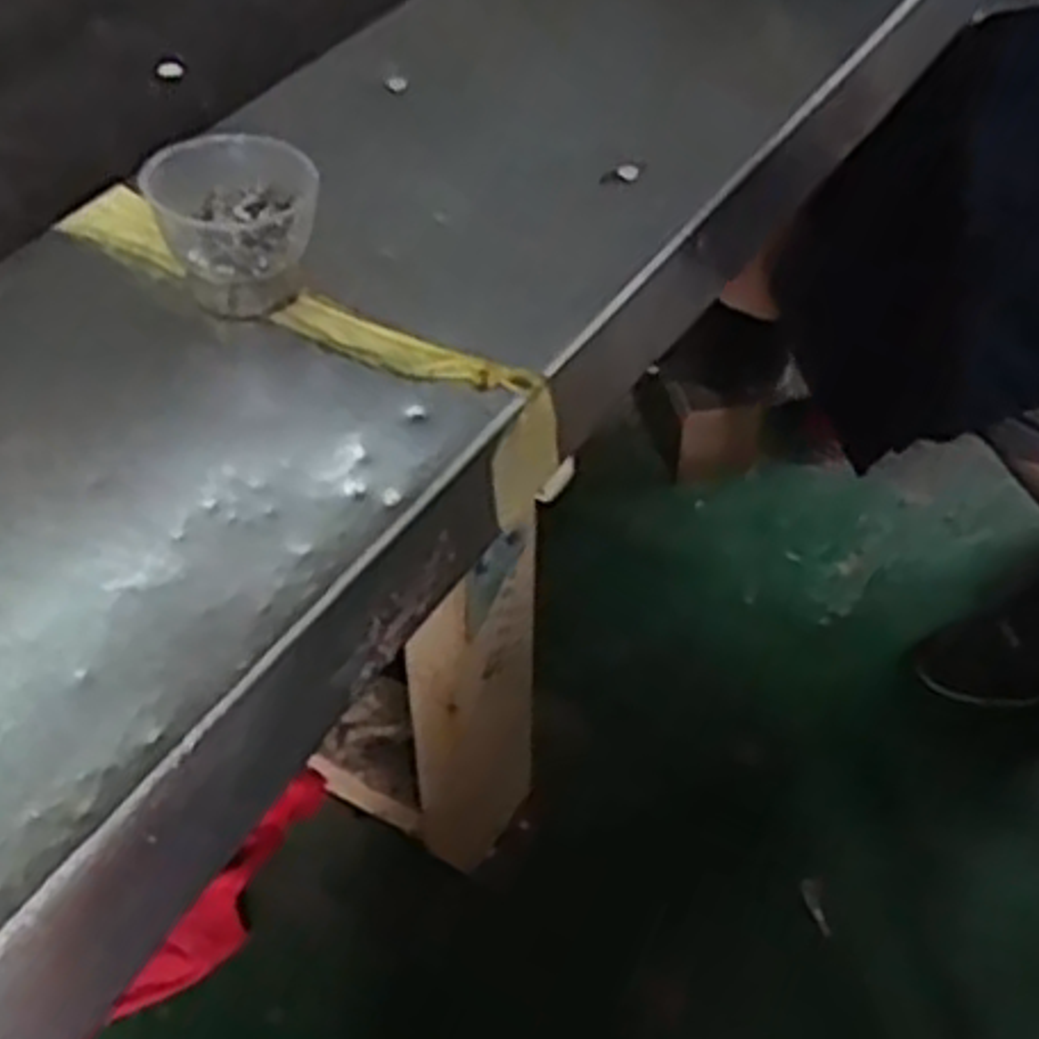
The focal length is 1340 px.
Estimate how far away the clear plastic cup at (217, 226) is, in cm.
52.0
